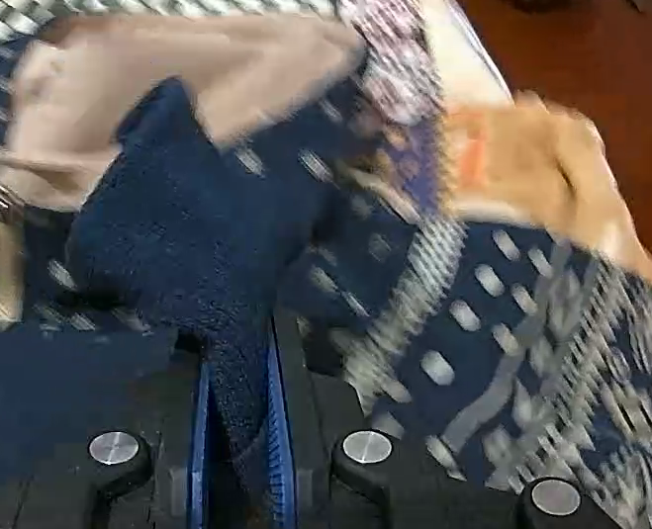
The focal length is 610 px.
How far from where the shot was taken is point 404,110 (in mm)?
370

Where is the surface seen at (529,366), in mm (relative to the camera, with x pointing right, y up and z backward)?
(76, -39, -216)

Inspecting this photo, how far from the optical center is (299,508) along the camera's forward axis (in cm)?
7.2

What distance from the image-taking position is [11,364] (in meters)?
0.23

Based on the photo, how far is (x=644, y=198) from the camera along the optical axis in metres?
0.98

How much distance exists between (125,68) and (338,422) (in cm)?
23.2

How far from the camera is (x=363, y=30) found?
43.0 centimetres

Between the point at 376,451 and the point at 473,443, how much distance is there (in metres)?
0.12

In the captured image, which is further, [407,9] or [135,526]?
[407,9]

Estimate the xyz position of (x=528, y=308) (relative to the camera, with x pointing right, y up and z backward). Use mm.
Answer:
(79, -18, -229)

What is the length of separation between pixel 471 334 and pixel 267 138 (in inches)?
4.65

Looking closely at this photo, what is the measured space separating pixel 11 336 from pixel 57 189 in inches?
2.75

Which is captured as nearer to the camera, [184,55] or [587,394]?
[587,394]

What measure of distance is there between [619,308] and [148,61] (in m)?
0.24

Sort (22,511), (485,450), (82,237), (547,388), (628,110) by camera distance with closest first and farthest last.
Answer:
(22,511)
(82,237)
(485,450)
(547,388)
(628,110)

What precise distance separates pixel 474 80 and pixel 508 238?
21.3 centimetres

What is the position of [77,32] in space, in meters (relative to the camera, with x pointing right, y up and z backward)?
(-0.155, 0.146, -0.341)

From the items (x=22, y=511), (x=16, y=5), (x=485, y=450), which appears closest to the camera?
(x=22, y=511)

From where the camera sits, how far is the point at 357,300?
0.23 m

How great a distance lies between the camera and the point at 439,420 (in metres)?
0.19

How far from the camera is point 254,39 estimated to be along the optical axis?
30.0 centimetres

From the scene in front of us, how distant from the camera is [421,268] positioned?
0.761 ft
